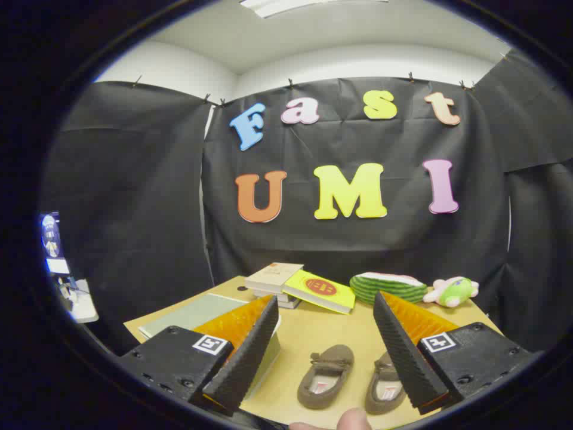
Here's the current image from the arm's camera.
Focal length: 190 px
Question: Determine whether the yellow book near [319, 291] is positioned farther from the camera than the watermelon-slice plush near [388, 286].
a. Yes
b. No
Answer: a. Yes

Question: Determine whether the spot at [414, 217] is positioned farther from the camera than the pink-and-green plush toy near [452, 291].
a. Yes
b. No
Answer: a. Yes

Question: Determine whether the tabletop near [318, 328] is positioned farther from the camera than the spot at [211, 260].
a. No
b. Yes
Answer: a. No

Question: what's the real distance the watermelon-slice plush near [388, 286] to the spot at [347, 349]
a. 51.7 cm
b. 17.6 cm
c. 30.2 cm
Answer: c. 30.2 cm

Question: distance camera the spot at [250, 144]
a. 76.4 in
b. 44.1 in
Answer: b. 44.1 in

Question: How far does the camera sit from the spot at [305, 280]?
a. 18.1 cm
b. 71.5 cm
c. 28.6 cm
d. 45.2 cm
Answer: b. 71.5 cm

